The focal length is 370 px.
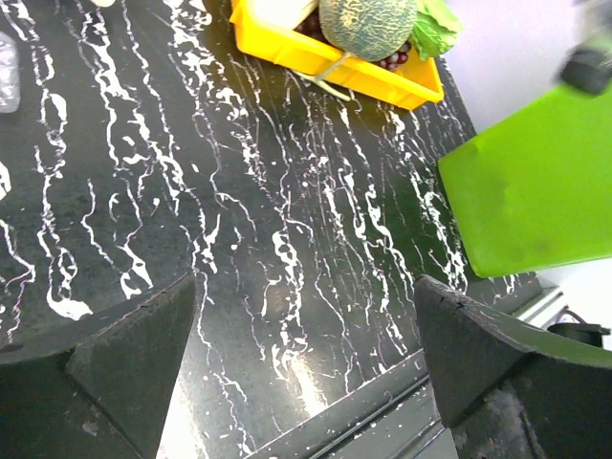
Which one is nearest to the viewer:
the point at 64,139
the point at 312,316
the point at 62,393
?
the point at 62,393

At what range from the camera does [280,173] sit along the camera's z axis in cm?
46.5

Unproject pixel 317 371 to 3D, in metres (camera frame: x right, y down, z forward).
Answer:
(0.012, 0.153, 0.411)

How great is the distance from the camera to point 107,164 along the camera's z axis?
0.351m

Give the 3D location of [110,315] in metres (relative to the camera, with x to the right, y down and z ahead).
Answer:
(-0.052, 0.022, 0.098)

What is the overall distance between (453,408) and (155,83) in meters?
0.423

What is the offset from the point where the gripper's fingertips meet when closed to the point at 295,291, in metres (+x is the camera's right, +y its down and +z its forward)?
(-0.012, 0.047, 0.276)

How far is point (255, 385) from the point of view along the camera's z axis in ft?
1.206

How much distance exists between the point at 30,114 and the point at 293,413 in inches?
14.79

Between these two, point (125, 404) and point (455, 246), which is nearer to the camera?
point (125, 404)

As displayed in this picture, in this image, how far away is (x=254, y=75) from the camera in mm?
492

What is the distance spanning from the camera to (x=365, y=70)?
0.528m

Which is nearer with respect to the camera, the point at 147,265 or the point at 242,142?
the point at 147,265

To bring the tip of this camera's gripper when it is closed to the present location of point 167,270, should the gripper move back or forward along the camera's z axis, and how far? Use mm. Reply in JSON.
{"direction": "forward", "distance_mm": 204}

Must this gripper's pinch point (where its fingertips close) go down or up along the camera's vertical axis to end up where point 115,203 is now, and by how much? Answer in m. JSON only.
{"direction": "up", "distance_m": 0.047}

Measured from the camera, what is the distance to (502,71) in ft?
2.557

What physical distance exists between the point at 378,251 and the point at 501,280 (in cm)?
30.8

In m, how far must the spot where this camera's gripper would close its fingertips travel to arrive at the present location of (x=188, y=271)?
0.244

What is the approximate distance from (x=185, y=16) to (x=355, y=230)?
0.345 meters

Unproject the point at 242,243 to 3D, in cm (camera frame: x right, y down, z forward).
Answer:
(-7.1, 1.1, 40.6)

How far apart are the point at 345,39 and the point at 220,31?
164mm

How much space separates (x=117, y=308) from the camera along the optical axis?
103 mm

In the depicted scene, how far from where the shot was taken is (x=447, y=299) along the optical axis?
113 millimetres

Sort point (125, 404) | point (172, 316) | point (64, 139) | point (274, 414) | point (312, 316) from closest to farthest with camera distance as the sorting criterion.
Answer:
point (125, 404)
point (172, 316)
point (64, 139)
point (274, 414)
point (312, 316)

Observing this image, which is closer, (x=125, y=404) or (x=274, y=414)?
(x=125, y=404)

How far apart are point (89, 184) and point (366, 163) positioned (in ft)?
1.218

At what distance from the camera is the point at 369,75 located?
21.19 inches
